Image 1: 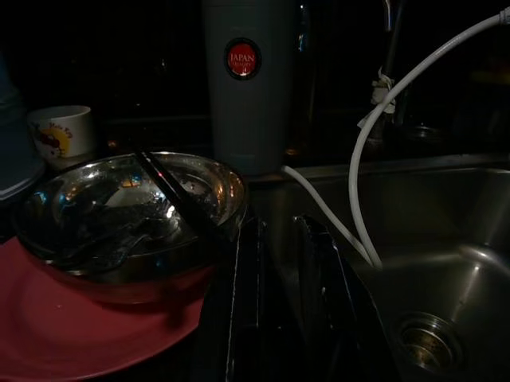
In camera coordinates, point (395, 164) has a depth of 54.5 centimeters.
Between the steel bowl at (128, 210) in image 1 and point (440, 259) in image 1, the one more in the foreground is the steel bowl at (128, 210) in image 1.
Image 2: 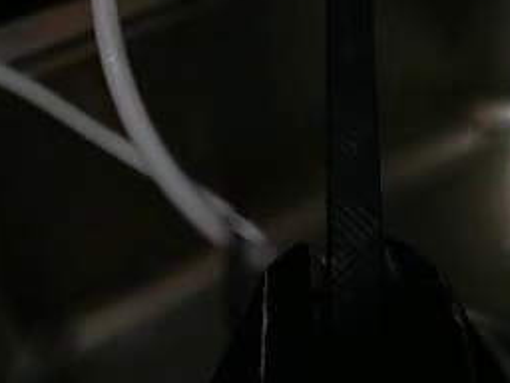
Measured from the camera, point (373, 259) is 8.9 centimeters away.
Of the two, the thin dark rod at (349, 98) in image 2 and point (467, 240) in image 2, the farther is point (467, 240) in image 2.
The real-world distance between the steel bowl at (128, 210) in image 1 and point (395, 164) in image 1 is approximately 44.1 centimeters.
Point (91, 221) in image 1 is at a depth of 25.0 centimeters.
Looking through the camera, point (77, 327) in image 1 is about 21.9 centimeters away.
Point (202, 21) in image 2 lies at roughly 44.8 centimeters from the camera.
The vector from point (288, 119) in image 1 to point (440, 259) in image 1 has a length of 40.6 centimeters.
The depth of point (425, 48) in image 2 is 55.4 centimeters.
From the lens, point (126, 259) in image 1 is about 17.5 centimeters away.
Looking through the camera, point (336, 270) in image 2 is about 8.9 centimeters away.
